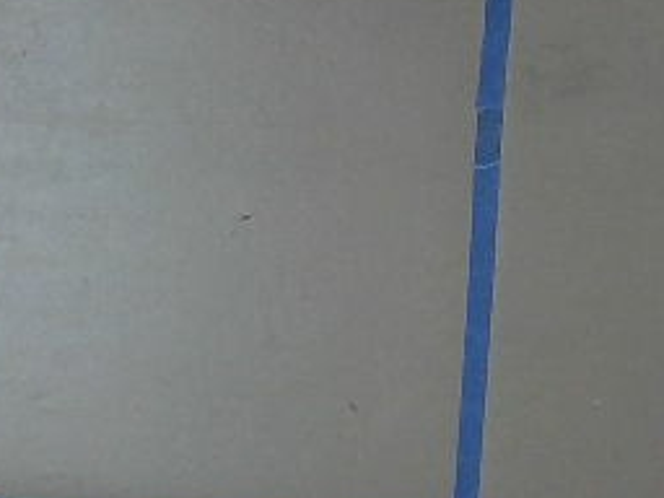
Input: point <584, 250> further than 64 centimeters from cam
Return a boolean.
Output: false
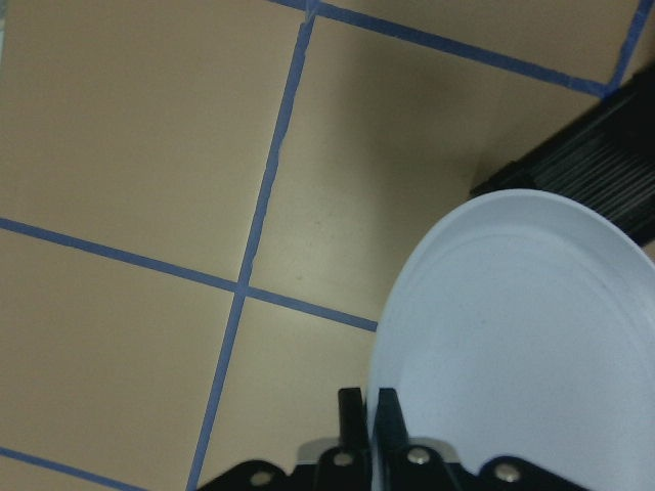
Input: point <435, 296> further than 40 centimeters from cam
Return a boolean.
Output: false
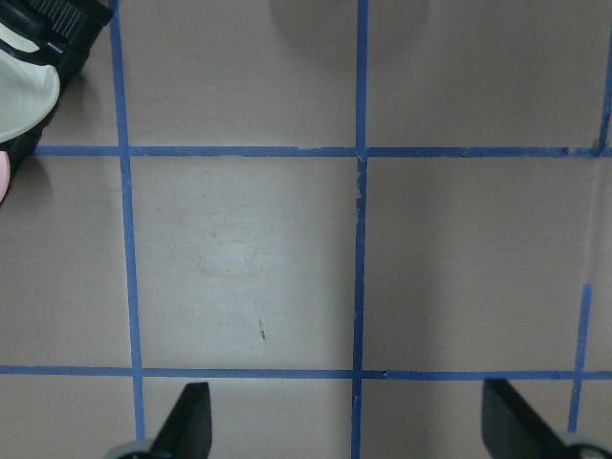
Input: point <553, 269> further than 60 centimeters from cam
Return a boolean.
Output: false
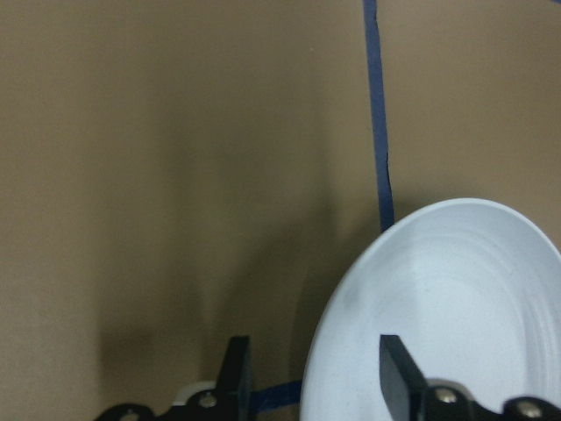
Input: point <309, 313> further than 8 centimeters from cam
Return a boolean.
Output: true
